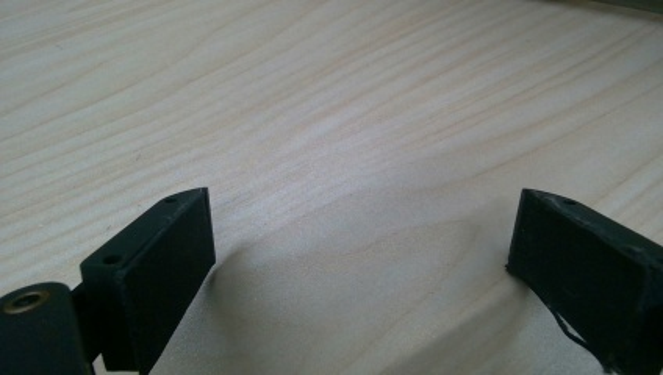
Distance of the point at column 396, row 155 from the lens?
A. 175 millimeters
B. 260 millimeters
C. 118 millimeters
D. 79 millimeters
C.
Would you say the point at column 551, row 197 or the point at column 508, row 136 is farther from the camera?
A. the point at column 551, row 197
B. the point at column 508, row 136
B.
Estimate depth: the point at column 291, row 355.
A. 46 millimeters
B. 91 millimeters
B.
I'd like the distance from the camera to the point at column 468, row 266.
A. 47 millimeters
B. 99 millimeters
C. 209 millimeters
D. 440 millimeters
B.
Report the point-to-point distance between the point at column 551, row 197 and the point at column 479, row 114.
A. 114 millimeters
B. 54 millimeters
B.
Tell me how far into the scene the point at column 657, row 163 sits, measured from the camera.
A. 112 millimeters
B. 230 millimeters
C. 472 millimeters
A.
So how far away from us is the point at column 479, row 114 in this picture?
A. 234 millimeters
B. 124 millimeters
B.
